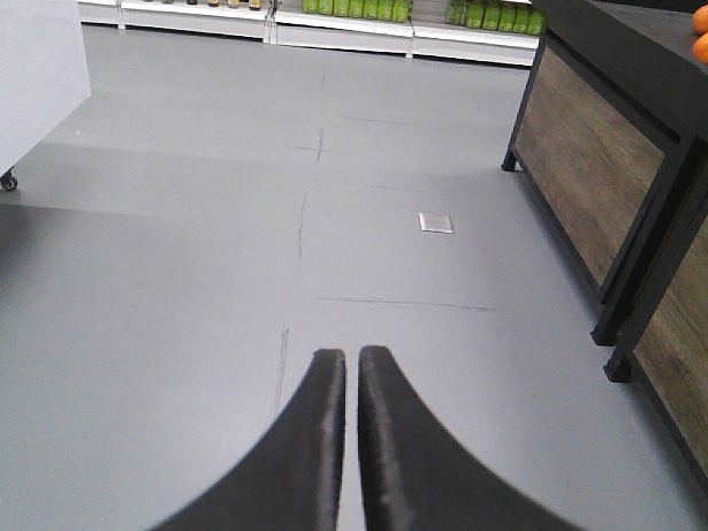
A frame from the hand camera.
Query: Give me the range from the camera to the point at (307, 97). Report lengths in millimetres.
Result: around 2950mm
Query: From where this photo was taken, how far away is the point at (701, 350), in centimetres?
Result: around 113.2cm
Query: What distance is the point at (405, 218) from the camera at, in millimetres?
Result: around 2037mm
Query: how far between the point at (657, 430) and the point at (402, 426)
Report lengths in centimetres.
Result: around 146.9cm
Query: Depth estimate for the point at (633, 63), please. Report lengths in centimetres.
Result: around 131.2cm
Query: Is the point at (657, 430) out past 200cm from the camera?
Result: no
